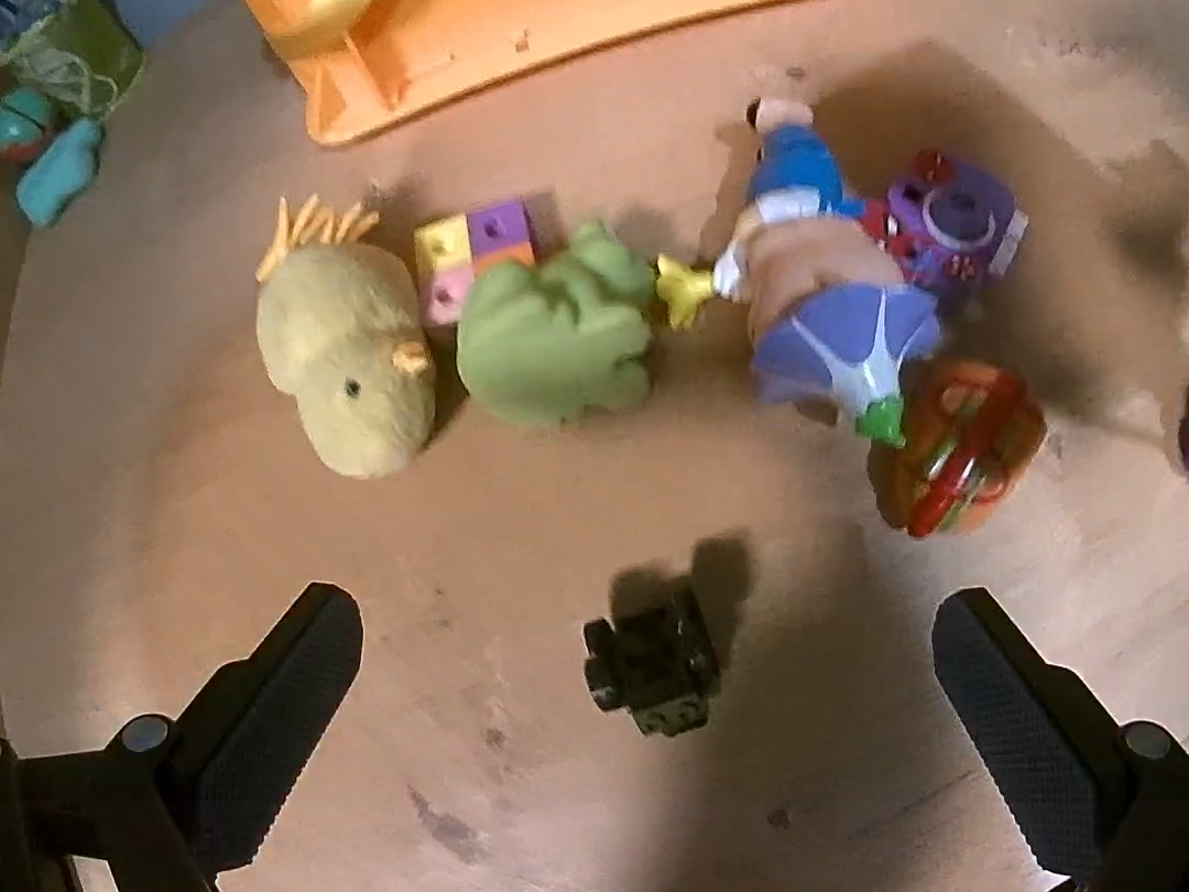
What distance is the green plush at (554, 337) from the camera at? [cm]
16.4
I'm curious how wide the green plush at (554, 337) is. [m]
0.048
